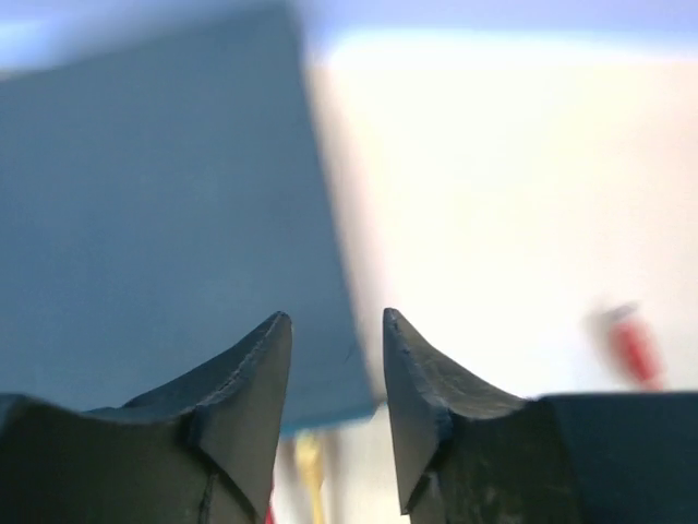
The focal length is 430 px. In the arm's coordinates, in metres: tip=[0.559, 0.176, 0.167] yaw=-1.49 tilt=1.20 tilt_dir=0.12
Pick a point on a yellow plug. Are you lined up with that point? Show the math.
Yellow plug: pixel (309, 452)
Going straight down, the gripper lands at: (359, 352)
Offset right in the picture ≈ -0.030 m
Offset up in the picture ≈ -0.051 m
Picture right, in the arm's axes = (cos(yaw), sin(yaw)) = (cos(-1.49), sin(-1.49)) = (0.081, -0.997)
Picture up, in the arm's axes = (-sin(yaw), cos(yaw)) = (0.997, 0.081)
Move = offset right × picture right + offset up × picture up = -0.030 × (0.081, -0.997) + (-0.051) × (0.997, 0.081) = (-0.053, 0.026) m
Target = tip + move = (0.559, 0.176) + (-0.053, 0.026) = (0.506, 0.202) m
Distance to move = √((-0.053)² + 0.026²) = 0.059 m
Lined up (within 0.02 m)? 0.059 ≥ 0.02, so no
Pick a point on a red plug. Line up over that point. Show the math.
Red plug: pixel (630, 341)
Going straight down, the gripper lands at: (359, 352)
Offset right in the picture ≈ 0.161 m
Offset up in the picture ≈ 0.007 m
Picture right, in the arm's axes = (cos(yaw), sin(yaw)) = (cos(-1.49), sin(-1.49)) = (0.081, -0.997)
Picture up, in the arm's axes = (-sin(yaw), cos(yaw)) = (0.997, 0.081)
Move = offset right × picture right + offset up × picture up = 0.161 × (0.081, -0.997) + 0.007 × (0.997, 0.081) = (0.020, -0.160) m
Target = tip + move = (0.559, 0.176) + (0.020, -0.160) = (0.579, 0.016) m
Distance to move = √(0.020² + (-0.160)²) = 0.161 m
Lined up before moving (within 0.02 m)? 0.161 ≥ 0.02, so no
